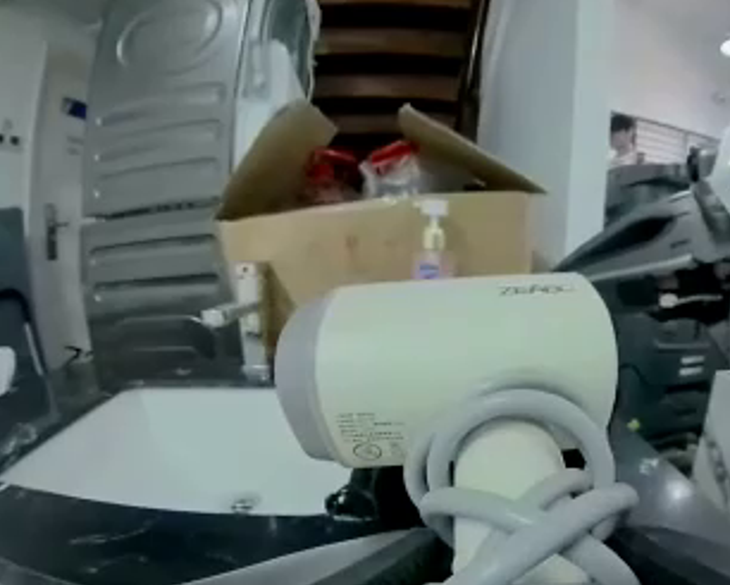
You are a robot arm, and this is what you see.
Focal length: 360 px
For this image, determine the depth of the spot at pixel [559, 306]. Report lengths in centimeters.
The depth is 11.1 cm.
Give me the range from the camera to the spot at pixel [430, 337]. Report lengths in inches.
Roughly 4.7 in.
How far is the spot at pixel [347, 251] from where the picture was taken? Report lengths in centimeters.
60.2 cm or so.
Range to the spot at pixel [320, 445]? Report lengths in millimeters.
The depth is 135 mm.
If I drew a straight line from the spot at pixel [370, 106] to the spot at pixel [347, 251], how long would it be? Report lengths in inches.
Best guess: 75.2 in.
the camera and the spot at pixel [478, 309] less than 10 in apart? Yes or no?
yes
